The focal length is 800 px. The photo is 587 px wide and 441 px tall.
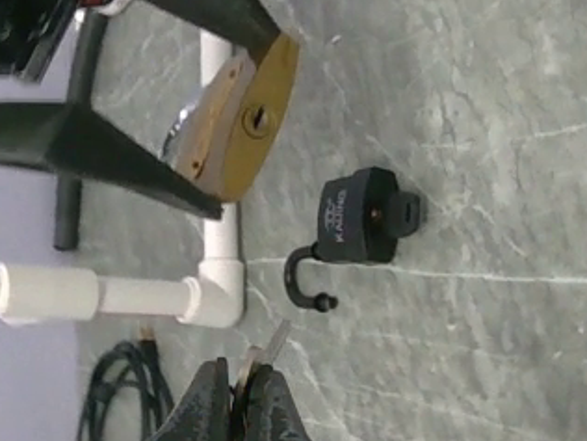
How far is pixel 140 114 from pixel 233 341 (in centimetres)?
28.1

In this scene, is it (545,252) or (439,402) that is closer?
(545,252)

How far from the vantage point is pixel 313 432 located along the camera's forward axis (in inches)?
20.45

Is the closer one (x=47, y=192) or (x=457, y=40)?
(x=457, y=40)

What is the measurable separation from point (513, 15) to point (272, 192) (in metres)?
0.22

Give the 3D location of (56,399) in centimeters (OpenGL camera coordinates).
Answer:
(-23.7, -17.8, -78.5)

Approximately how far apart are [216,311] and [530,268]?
0.810 feet

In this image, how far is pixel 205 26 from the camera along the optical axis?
0.32 meters

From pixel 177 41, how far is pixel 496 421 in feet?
1.57

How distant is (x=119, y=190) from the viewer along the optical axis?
79.2cm

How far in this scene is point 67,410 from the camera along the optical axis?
0.79 meters

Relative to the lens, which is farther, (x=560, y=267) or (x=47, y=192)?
(x=47, y=192)

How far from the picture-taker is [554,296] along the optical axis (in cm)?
40.0

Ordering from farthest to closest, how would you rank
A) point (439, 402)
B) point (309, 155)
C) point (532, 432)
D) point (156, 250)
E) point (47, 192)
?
1. point (47, 192)
2. point (156, 250)
3. point (309, 155)
4. point (439, 402)
5. point (532, 432)

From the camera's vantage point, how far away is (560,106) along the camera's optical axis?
41.7cm

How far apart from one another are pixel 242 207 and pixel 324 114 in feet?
0.34

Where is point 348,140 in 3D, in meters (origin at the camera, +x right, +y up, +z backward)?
(0.036, 0.052, -0.540)

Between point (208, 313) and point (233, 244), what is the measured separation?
59 mm

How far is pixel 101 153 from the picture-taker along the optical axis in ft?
0.86

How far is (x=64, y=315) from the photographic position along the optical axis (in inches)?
20.03

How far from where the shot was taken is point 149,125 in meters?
0.77

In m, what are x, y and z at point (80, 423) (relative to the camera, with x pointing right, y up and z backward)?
(-0.206, -0.196, -0.757)

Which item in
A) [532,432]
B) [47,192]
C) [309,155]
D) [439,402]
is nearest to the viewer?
[532,432]
